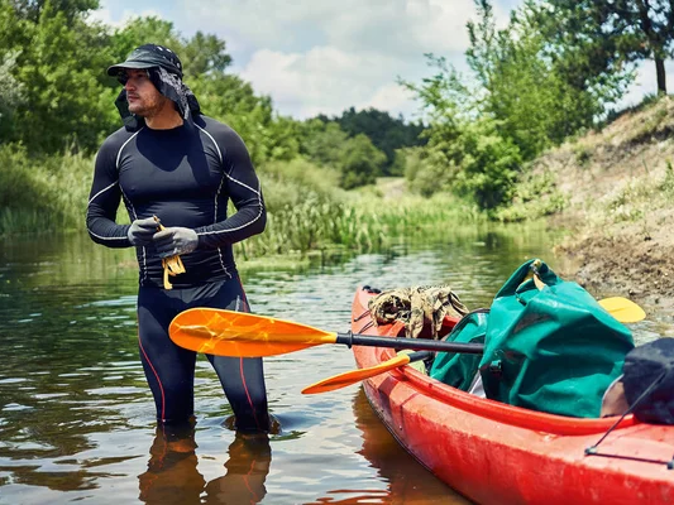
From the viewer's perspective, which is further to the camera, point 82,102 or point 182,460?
point 82,102

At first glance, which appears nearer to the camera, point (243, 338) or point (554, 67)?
point (243, 338)

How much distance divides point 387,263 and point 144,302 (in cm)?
1246

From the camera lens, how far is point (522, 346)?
14.3ft

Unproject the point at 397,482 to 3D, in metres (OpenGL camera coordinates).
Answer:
(0.31, -1.16, -4.96)

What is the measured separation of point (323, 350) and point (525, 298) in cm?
408

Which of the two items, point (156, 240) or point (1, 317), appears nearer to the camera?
point (156, 240)

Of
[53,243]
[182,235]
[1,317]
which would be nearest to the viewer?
[182,235]

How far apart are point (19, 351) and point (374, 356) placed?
13.5 feet

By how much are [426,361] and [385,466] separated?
1037mm

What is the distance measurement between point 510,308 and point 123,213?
18.7m

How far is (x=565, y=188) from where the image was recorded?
33524 millimetres

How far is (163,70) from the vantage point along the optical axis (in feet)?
16.0

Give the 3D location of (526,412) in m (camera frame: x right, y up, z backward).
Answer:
(0.78, -0.66, -4.07)

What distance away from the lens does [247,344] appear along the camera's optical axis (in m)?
4.96

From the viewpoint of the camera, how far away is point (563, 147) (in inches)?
1441

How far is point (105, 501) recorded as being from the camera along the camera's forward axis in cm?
470

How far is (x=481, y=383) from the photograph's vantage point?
5067 mm

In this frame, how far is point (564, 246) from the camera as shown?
17012 mm

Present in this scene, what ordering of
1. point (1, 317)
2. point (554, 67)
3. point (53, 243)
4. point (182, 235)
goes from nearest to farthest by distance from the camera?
point (182, 235) → point (1, 317) → point (53, 243) → point (554, 67)

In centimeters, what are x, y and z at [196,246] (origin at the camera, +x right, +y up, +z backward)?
(-69, 3, -481)

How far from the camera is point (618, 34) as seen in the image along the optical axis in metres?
35.2

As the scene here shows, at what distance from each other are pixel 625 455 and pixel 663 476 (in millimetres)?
190
